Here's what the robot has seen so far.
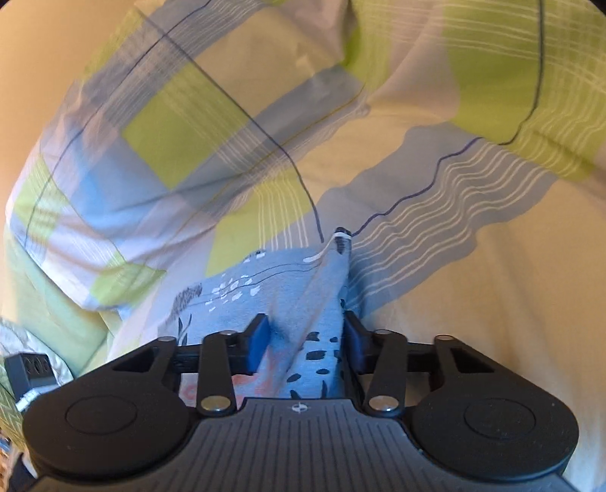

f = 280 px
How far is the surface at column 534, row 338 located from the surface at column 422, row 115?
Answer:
23.5 centimetres.
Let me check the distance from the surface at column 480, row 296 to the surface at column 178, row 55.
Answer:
49.2 centimetres.
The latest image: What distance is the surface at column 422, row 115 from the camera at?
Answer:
23.8 centimetres.
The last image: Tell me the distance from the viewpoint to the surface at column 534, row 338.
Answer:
8.5 centimetres.
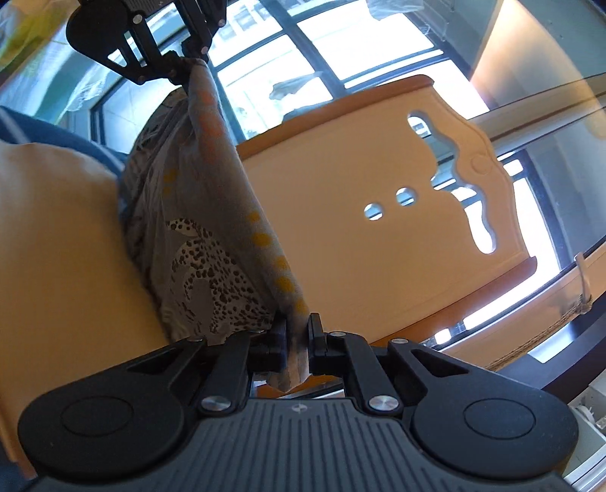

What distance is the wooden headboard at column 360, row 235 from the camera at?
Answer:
38.4 centimetres.
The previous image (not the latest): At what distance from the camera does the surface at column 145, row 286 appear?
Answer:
52.2 centimetres.
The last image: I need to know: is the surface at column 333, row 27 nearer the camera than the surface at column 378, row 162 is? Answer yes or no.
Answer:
No.
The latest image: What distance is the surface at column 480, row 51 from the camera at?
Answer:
152.1 centimetres.
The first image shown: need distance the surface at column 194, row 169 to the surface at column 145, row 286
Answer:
26.9 centimetres.
